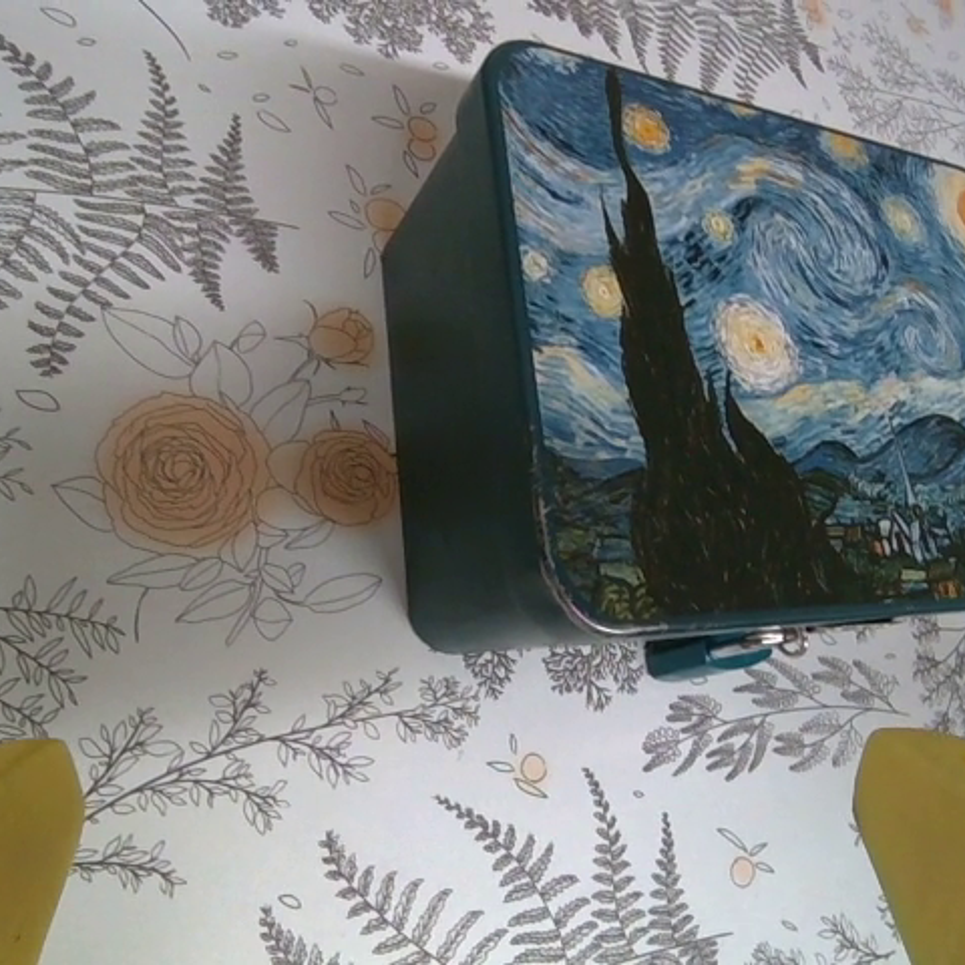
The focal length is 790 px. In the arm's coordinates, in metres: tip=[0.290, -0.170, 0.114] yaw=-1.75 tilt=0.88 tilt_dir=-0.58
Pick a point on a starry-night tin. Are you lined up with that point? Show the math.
Starry-night tin: pixel (746, 340)
Where the gripper would land if it went straight down: (281, 766)
Error right in the image ≈ 0.081 m
Error up in the image ≈ 0.087 m
Image right, in the arm's axes = (cos(yaw), sin(yaw)) = (cos(-1.75), sin(-1.75)) = (-0.178, -0.984)
Image up, in the arm's axes = (-sin(yaw), cos(yaw)) = (0.984, -0.178)
Move = error right × image right + error up × image up = 0.081 × (-0.178, -0.984) + 0.087 × (0.984, -0.178) = (0.071, -0.095) m
Target = tip + move = (0.290, -0.170) + (0.071, -0.095) = (0.361, -0.265) m
Distance to move = √(0.071² + (-0.095)²) = 0.119 m
Lined up (within 0.02 m)? 0.119 ≥ 0.02, so no
